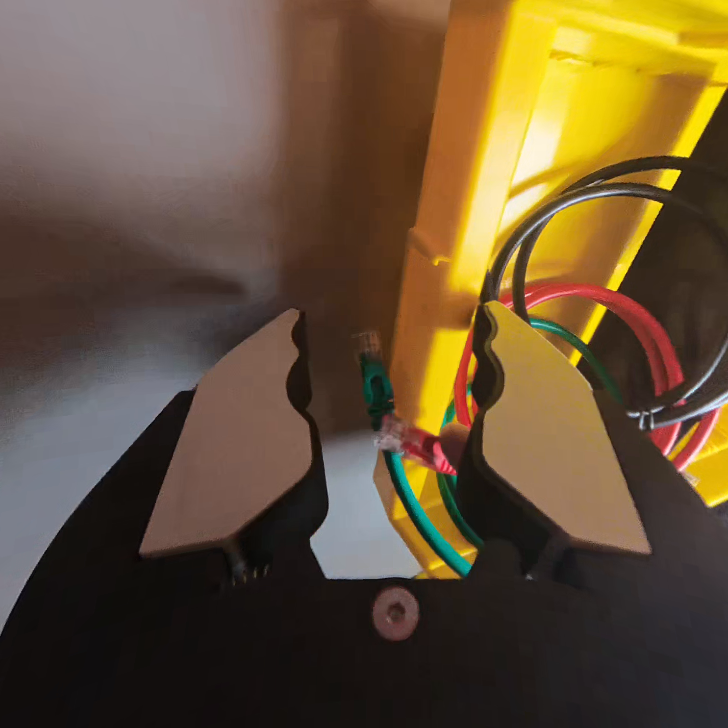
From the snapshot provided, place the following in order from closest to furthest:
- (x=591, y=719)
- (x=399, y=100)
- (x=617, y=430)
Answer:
1. (x=591, y=719)
2. (x=617, y=430)
3. (x=399, y=100)

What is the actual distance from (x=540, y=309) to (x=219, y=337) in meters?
0.16

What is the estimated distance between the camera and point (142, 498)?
7.3cm

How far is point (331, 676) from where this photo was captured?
48 mm

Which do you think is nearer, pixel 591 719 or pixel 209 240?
pixel 591 719

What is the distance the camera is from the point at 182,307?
5.89 inches

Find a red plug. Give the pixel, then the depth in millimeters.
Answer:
(409,441), 143 millimeters

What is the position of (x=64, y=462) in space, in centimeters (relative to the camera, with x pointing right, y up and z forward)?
(-12.2, -3.8, 17.8)

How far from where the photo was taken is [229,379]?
0.321ft

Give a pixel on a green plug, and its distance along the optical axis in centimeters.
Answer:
[376, 390], 14.5 centimeters

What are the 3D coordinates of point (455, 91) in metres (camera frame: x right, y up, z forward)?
(0.023, 0.070, 0.094)

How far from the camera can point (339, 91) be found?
119mm

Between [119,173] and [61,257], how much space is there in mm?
33

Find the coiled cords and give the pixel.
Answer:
[659,355]

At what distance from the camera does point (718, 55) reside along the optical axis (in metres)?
0.10

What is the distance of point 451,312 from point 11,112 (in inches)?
5.01

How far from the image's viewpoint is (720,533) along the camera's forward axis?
0.197 ft

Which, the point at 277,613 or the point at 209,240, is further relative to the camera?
the point at 209,240

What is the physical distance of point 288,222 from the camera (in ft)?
0.46

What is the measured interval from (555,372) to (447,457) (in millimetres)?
60
